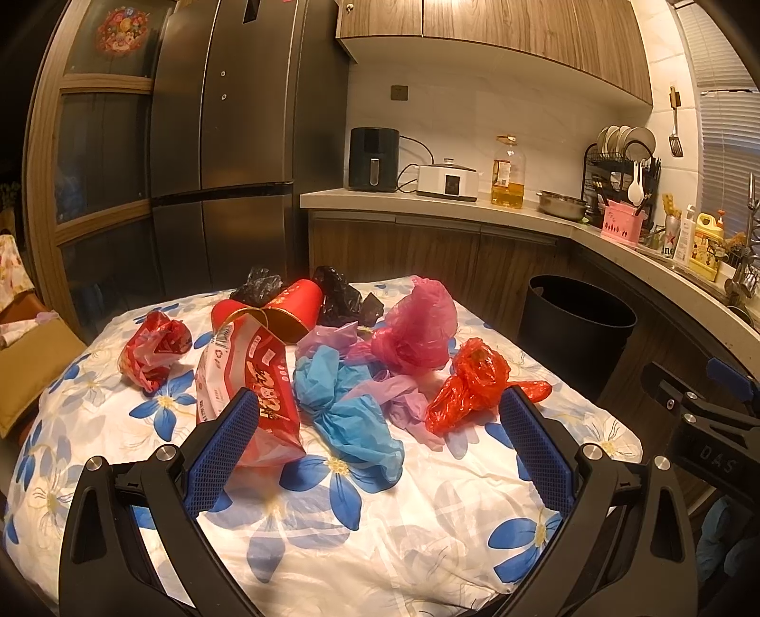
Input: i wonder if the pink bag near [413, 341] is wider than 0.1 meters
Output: no
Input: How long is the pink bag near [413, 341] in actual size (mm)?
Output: about 100 millimeters
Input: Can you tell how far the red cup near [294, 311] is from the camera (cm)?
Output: about 36.8 centimeters
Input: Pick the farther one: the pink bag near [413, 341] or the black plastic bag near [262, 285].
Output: the black plastic bag
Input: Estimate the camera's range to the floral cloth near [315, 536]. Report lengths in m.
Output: about 0.163 meters
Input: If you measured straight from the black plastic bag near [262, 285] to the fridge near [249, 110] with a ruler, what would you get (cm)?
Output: about 74.1 centimeters
